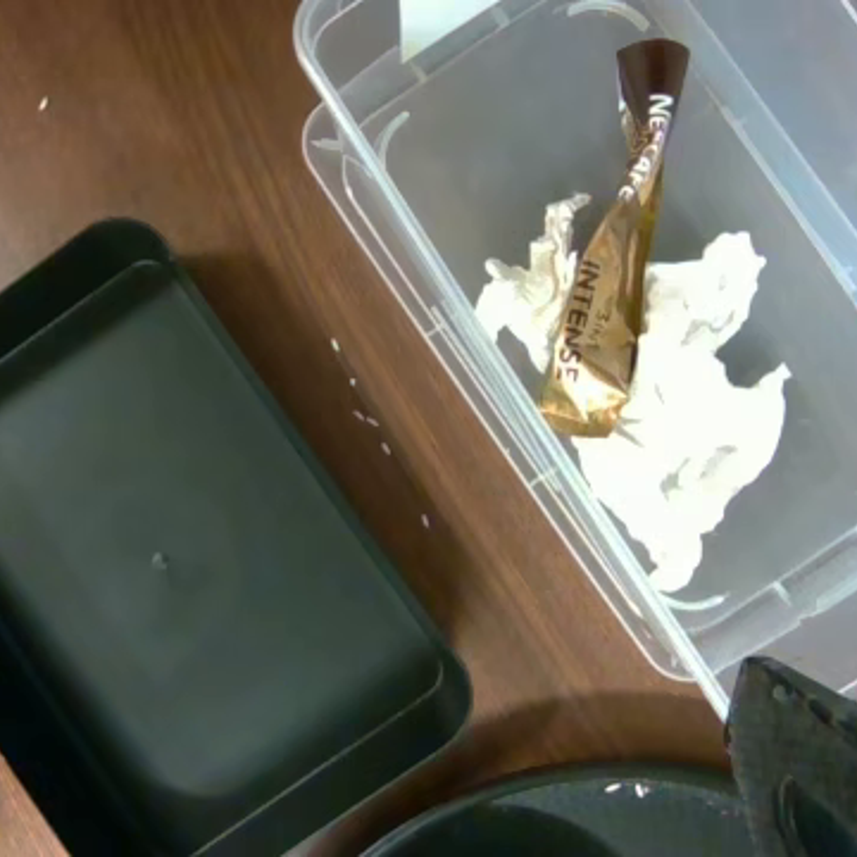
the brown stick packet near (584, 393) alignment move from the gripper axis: 9.6 cm right and 6.1 cm down
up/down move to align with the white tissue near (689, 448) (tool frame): 8.5 cm down
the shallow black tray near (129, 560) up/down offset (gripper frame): 14.7 cm down
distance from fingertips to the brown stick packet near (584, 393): 26.3 cm
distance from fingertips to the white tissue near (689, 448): 28.6 cm
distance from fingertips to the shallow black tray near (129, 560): 29.7 cm
